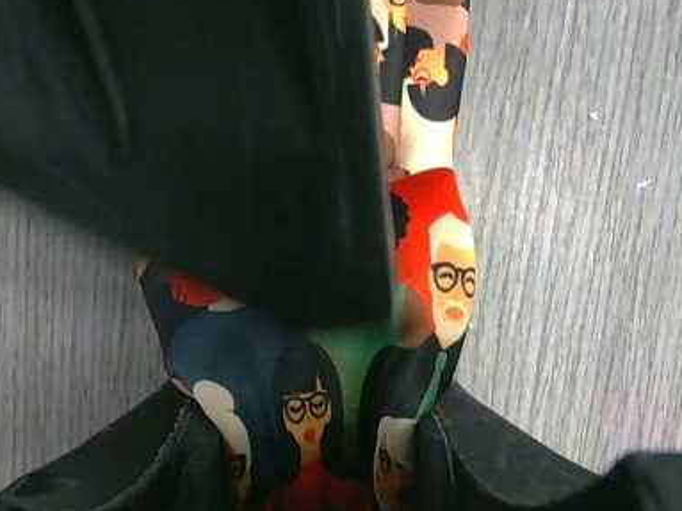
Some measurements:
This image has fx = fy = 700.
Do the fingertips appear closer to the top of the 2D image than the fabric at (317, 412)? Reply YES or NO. YES
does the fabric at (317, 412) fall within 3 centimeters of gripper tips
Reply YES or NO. NO
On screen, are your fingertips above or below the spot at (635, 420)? above
